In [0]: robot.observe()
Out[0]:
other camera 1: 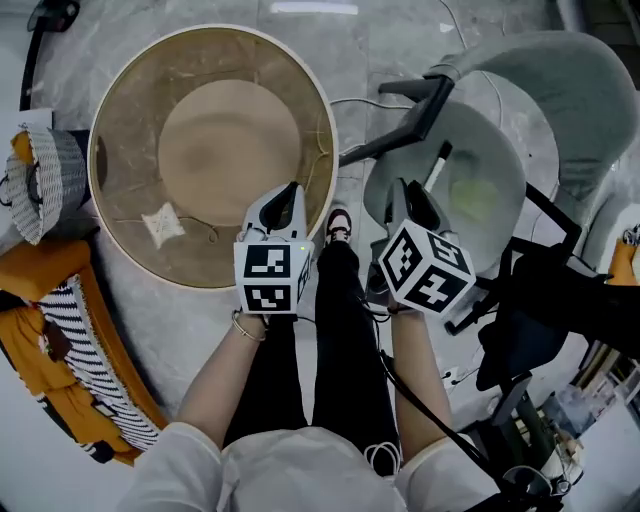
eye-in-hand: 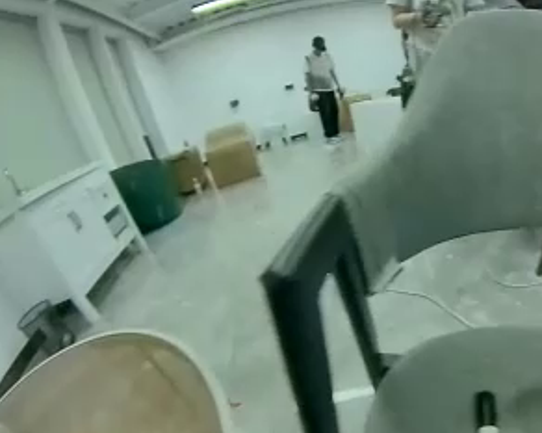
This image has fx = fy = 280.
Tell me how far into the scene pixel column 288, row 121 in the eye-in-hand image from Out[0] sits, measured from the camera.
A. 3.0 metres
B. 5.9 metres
B.
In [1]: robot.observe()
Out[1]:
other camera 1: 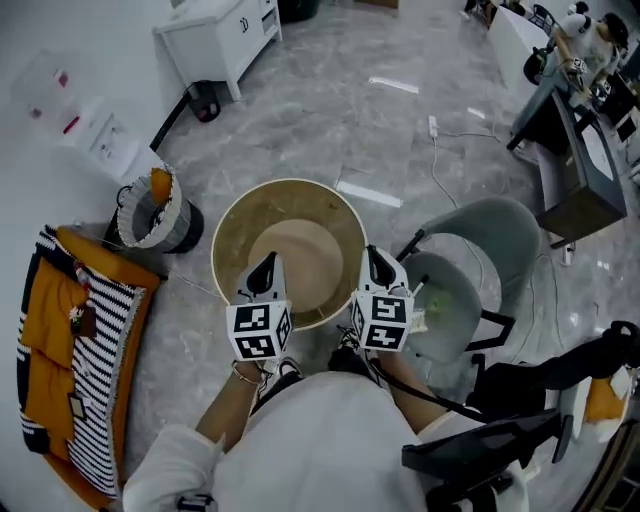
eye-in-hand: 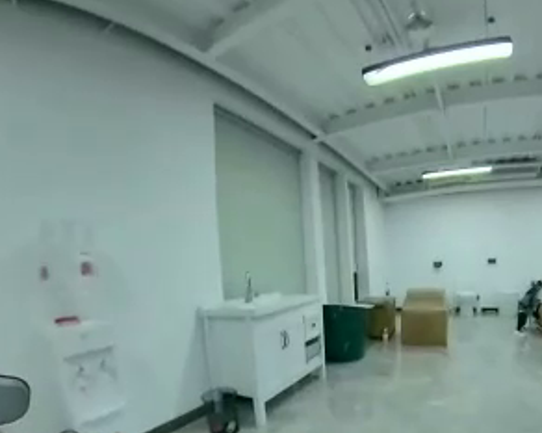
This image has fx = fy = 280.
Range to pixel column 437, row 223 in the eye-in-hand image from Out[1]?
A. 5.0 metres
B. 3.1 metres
A.
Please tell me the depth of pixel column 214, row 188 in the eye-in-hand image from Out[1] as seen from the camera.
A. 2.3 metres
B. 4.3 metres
A.
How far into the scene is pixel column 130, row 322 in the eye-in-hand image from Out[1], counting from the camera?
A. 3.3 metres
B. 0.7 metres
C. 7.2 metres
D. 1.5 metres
D.
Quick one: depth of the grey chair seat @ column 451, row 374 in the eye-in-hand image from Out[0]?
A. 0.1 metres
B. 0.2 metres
B.
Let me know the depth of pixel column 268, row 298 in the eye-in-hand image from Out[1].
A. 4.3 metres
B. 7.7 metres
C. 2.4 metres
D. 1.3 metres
C.
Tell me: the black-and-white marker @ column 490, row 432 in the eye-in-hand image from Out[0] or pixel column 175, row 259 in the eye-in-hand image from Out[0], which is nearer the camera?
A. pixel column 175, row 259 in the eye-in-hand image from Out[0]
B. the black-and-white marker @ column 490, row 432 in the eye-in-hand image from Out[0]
B.
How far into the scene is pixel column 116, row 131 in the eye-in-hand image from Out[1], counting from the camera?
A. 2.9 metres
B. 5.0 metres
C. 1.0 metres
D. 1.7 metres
D.
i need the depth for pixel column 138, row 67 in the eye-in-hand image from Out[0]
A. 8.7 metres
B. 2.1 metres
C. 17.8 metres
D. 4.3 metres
D.
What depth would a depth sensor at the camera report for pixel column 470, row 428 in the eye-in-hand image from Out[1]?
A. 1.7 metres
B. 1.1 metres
B.
